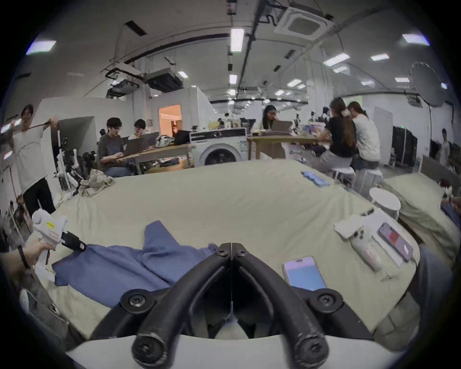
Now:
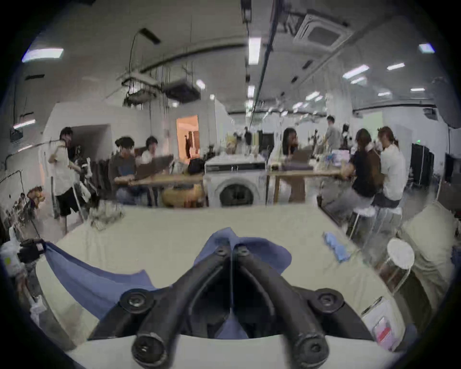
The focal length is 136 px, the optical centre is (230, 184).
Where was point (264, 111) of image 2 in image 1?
[247, 99]
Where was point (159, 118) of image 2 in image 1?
[142, 108]
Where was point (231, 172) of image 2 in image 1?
[214, 139]
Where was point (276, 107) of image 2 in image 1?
[258, 95]
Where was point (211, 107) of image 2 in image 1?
[193, 95]
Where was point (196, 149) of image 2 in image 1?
hidden
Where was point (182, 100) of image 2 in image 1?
[164, 89]
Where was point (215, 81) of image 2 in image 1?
[198, 70]
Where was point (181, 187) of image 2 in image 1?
[167, 164]
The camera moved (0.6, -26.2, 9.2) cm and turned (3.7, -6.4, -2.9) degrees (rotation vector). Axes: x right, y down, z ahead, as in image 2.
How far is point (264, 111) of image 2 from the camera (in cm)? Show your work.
Match in image 1: (247, 99)
Lens distortion: too large to triangulate
Depth ≈ 725.7 cm
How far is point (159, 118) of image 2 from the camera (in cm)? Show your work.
Match in image 1: (142, 108)
Lens distortion: too large to triangulate
Depth ≈ 515.9 cm
